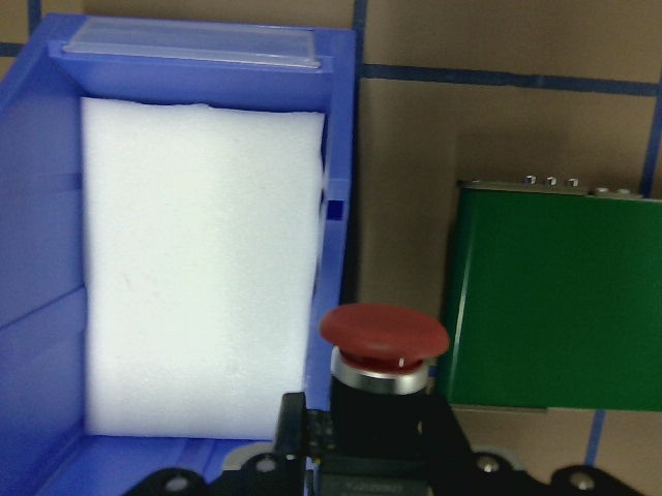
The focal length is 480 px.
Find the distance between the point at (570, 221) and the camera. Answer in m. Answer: 0.319 m
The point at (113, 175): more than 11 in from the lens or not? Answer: yes
